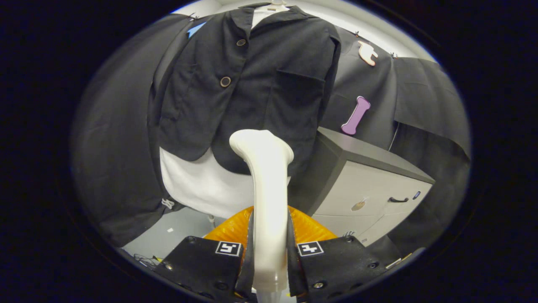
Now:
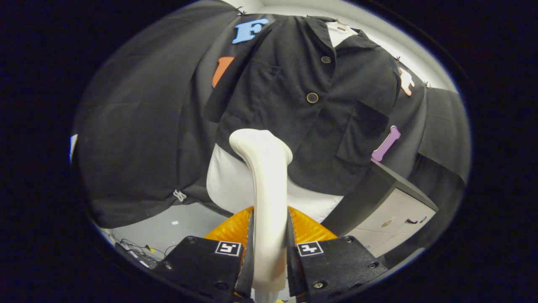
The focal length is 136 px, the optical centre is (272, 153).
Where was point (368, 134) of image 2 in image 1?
[297, 104]
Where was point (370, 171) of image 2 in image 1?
[318, 144]
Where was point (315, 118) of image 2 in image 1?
[228, 99]
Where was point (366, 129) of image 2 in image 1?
[292, 99]
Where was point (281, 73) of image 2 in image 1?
[197, 68]
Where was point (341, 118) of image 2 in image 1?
[259, 93]
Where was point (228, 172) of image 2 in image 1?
[175, 169]
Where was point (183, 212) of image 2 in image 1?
[175, 219]
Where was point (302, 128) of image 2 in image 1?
[218, 114]
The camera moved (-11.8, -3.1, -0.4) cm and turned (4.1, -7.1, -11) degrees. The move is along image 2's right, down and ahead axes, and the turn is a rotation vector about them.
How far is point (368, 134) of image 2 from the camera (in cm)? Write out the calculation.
In image 1: (297, 104)
Lens distortion: too large to triangulate
Estimated depth ~ 25.3 cm
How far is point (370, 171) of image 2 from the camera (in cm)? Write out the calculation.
In image 1: (318, 144)
Lens distortion: too large to triangulate
Estimated depth ~ 28.0 cm
